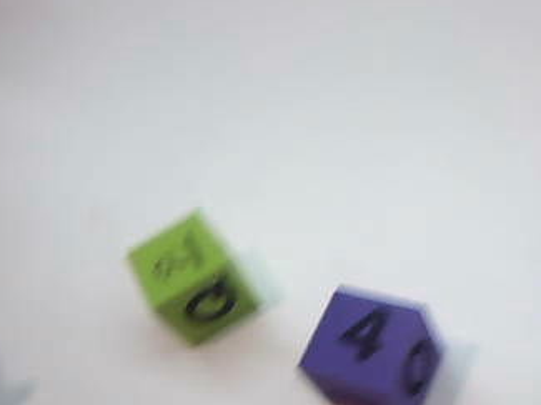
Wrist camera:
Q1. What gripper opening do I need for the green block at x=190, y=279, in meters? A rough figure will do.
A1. 0.05 m, roughly.

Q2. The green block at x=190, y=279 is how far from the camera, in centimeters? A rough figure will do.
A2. I'd say 42 cm.

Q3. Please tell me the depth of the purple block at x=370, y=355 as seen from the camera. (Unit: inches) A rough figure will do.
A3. Somewhere near 14 in.

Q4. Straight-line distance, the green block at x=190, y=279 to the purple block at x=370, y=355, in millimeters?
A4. They're about 123 mm apart.

